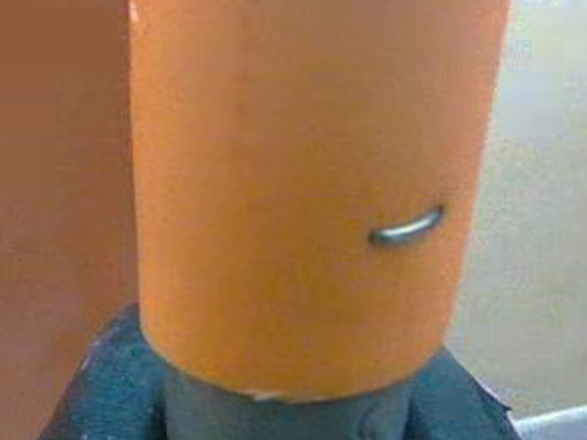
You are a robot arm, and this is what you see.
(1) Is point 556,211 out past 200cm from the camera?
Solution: no
